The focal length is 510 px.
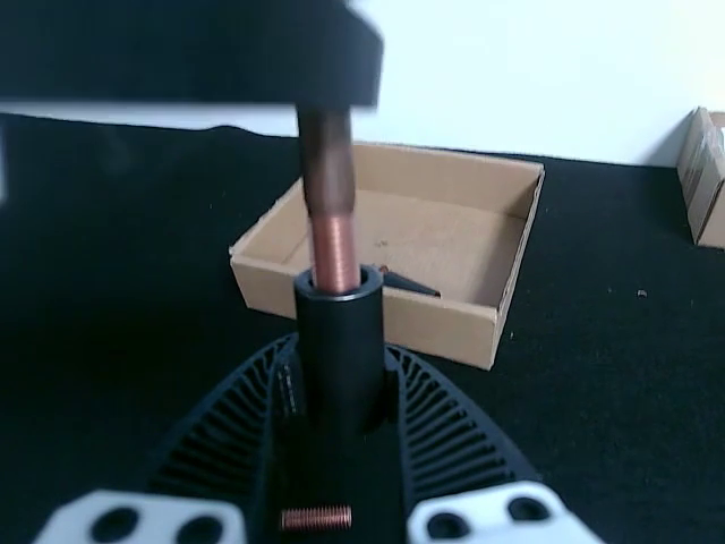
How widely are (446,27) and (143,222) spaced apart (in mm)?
283

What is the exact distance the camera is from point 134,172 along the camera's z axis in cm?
45.9

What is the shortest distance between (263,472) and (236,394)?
23 mm

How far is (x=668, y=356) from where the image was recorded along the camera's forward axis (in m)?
0.277

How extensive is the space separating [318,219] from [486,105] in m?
0.376

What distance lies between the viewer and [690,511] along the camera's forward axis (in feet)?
0.702

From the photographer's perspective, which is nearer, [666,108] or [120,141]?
[666,108]

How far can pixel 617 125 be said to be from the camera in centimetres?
41.8

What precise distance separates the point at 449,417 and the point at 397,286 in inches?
8.21

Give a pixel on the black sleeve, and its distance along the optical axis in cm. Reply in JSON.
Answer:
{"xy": [340, 339], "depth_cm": 10.8}

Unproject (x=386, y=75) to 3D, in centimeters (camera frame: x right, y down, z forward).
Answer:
(0.9, -17.0, 44.2)

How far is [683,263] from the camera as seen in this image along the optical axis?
333 mm

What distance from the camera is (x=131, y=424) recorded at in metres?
0.261

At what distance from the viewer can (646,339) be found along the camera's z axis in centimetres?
28.7

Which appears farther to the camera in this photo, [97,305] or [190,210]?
[190,210]

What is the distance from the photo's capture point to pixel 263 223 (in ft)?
1.027

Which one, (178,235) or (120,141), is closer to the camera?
(178,235)

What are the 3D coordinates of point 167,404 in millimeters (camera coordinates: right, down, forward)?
(-110, 69, 270)
